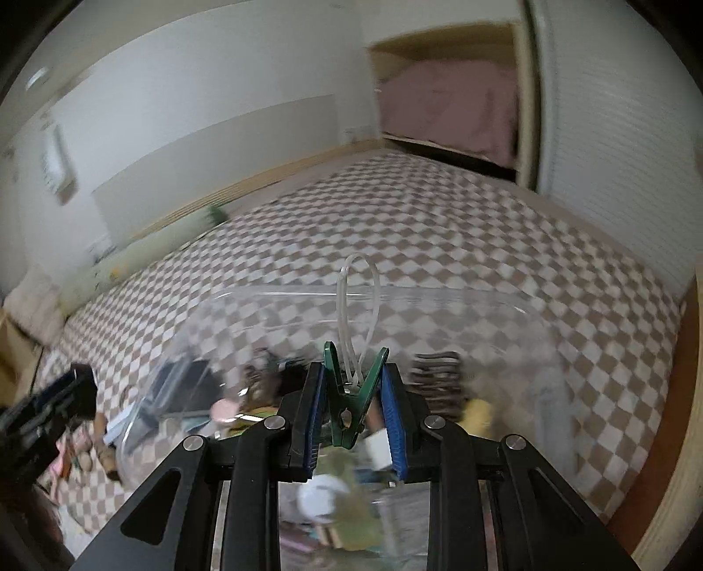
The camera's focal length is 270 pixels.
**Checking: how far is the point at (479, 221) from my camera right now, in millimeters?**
About 666 millimeters.

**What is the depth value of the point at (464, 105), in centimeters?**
The camera is 71.9 centimeters from the point at (464, 105).

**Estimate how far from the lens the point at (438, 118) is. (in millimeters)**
The depth is 861 millimeters.

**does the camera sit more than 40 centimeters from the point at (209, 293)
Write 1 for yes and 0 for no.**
1

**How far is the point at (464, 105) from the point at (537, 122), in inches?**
I get 11.3 inches.

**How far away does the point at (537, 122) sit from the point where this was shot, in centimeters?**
Approximately 54.5 centimeters.

